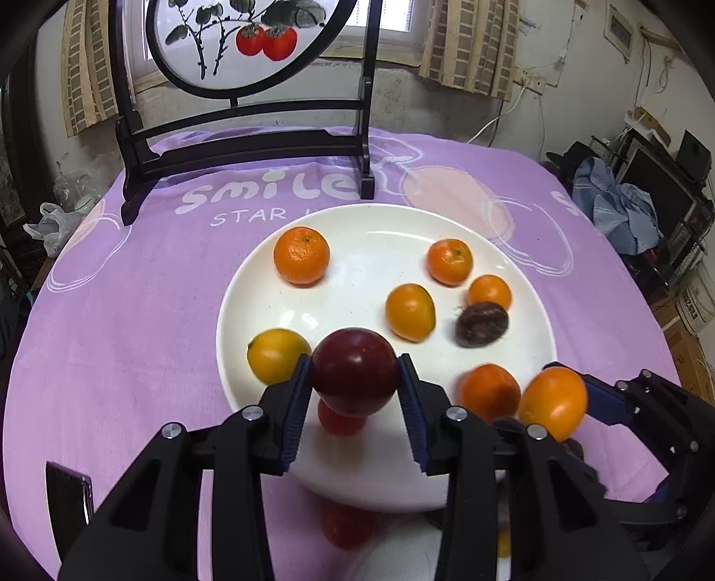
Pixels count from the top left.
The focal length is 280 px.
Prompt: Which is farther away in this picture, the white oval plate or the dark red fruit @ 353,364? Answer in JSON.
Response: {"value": "white oval plate"}

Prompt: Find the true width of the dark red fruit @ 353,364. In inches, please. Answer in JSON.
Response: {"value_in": 1.4}

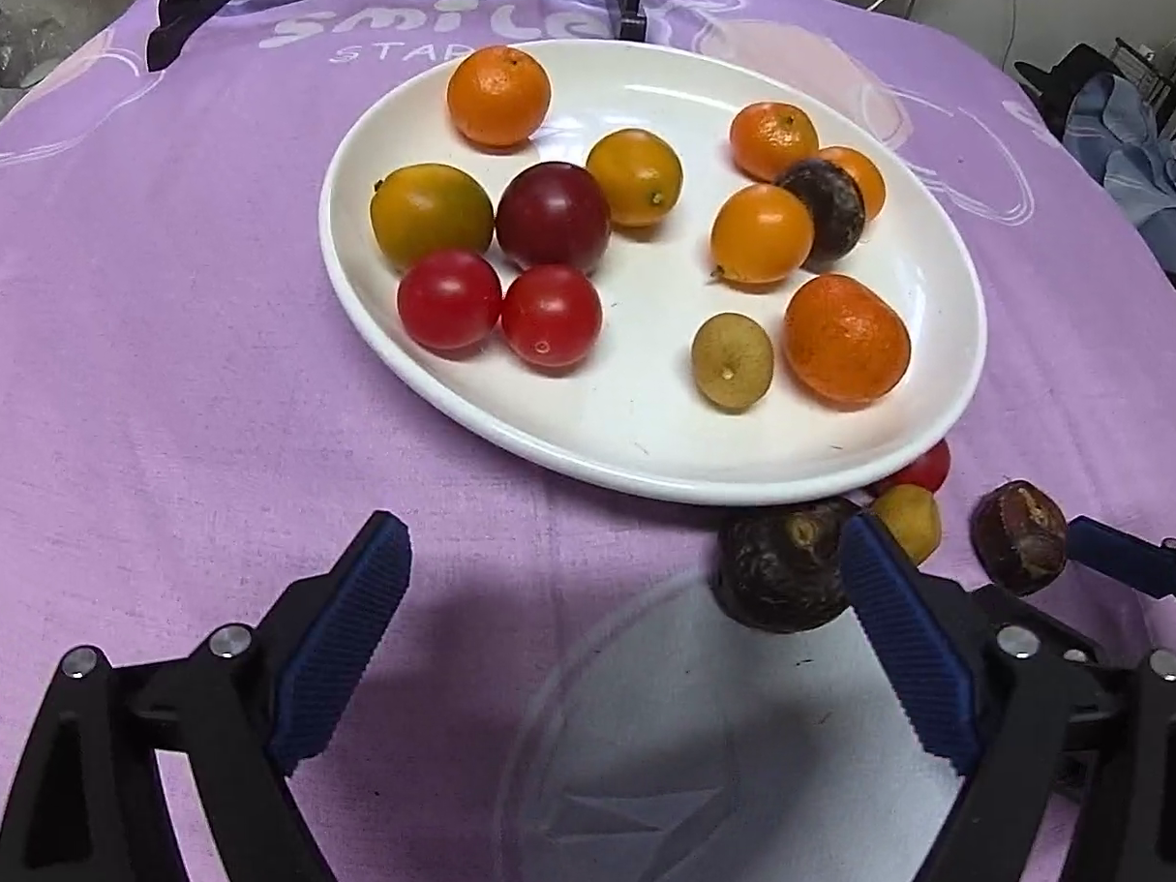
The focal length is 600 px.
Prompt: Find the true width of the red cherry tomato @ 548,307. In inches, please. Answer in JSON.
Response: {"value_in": 1.1}

